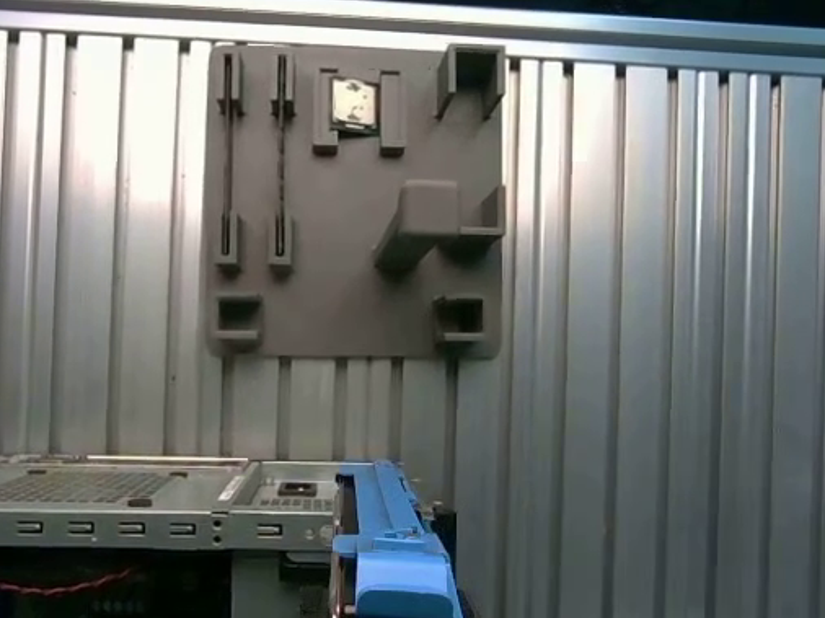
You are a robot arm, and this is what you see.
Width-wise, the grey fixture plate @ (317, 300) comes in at 8 inches.
